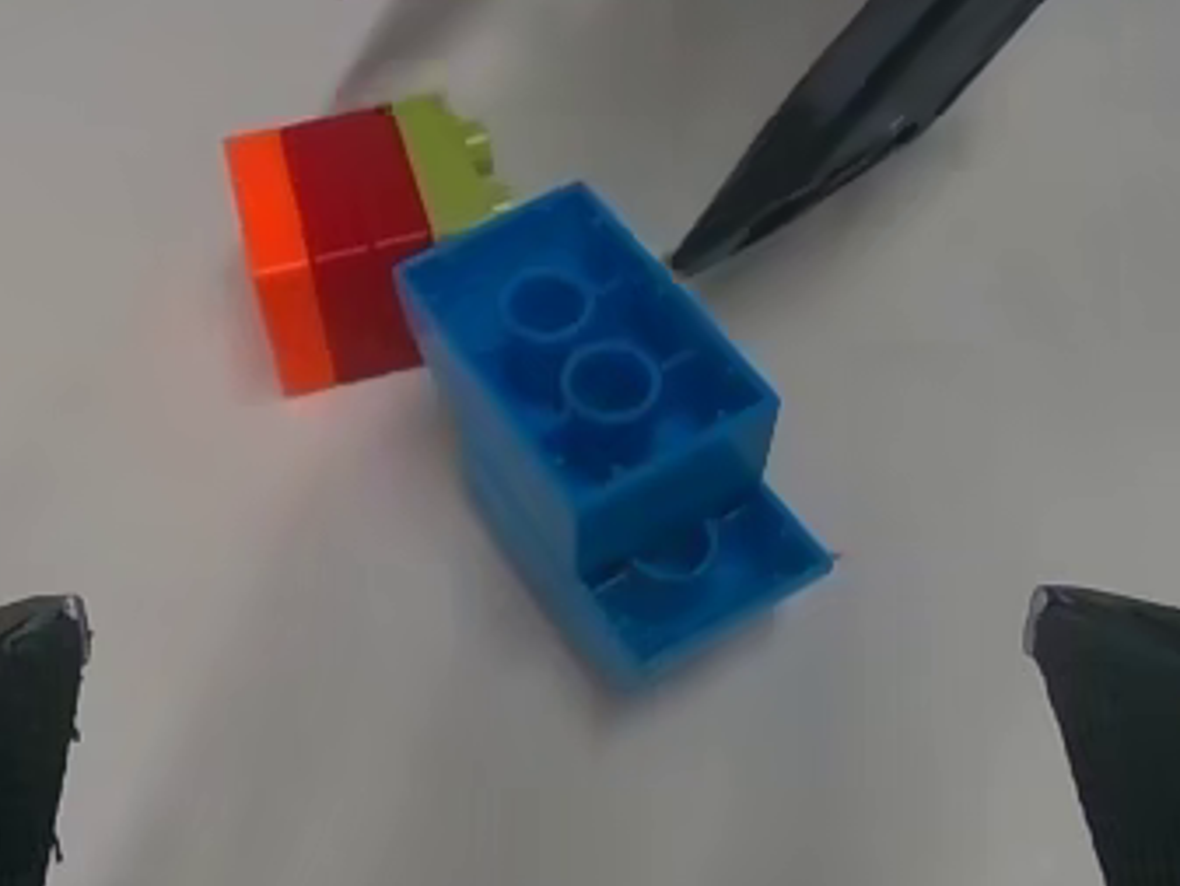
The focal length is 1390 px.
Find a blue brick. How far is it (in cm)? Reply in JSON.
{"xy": [614, 421], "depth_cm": 17.0}
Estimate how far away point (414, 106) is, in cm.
21.5
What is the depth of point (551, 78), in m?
0.259
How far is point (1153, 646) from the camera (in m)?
0.086
